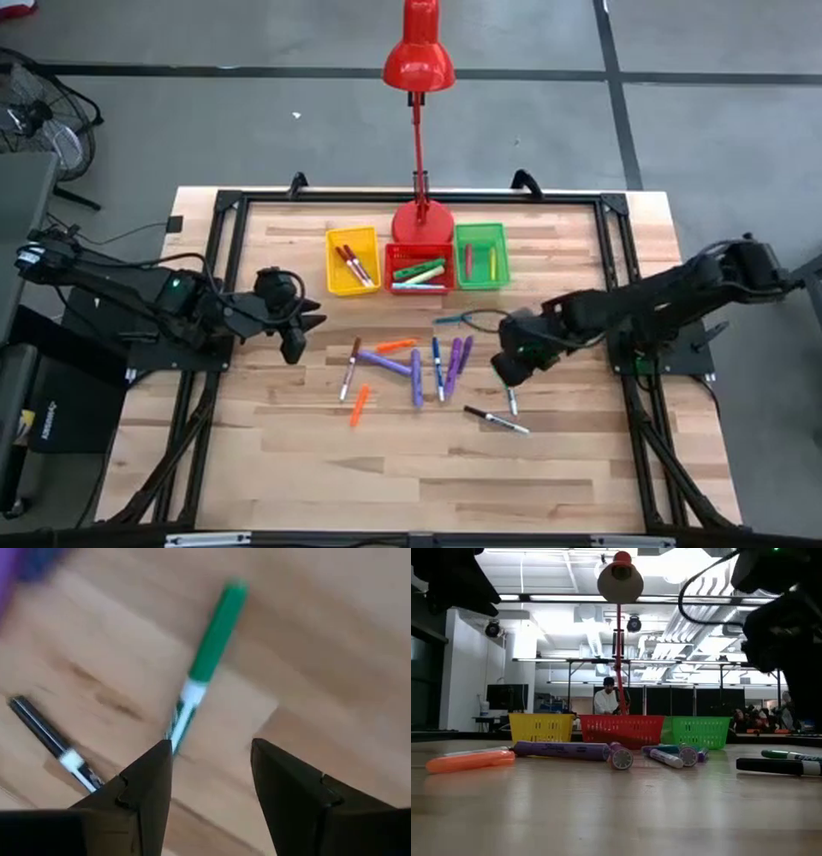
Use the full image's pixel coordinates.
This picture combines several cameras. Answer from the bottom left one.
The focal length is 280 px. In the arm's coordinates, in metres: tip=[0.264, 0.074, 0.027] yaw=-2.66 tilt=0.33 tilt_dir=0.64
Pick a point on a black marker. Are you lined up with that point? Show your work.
Black marker: pixel (44, 729)
Going straight down, the gripper lands at: (234, 706)
Error right in the image ≈ -0.117 m
Error up in the image ≈ -0.027 m
Image right, in the arm's axes = (cos(yaw), sin(yaw)) = (cos(-2.66), sin(-2.66)) = (-0.886, -0.463)
Image up, in the arm's axes = (-sin(yaw), cos(yaw)) = (0.463, -0.886)
Move = error right * image right + error up * image up = -0.117 * (-0.886, -0.463) + (-0.027) * (0.463, -0.886) = (0.091, 0.078) m
Target = tip + move = (0.264, 0.074) + (0.091, 0.078) = (0.355, 0.152) m
Distance to move = sqrt(0.091^2 + 0.078^2) = 0.120 m
Lined up (within 0.02 m)? 0.120 >= 0.02, so no
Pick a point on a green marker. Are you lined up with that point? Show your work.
Green marker: pixel (204, 659)
Going straight down, the gripper lands at: (234, 706)
Error right in the image ≈ -0.015 m
Error up in the image ≈ 0.026 m
Image right, in the arm's axes = (cos(yaw), sin(yaw)) = (cos(-2.66), sin(-2.66)) = (-0.886, -0.463)
Image up, in the arm's axes = (-sin(yaw), cos(yaw)) = (0.463, -0.886)
Move = error right * image right + error up * image up = -0.015 * (-0.886, -0.463) + 0.026 * (0.463, -0.886) = (0.025, -0.016) m
Target = tip + move = (0.264, 0.074) + (0.025, -0.016) = (0.289, 0.058) m
Distance to move = sqrt(0.025^2 + (-0.016)^2) = 0.030 m
Lined up (within 0.02 m)? 0.030 >= 0.02, so no
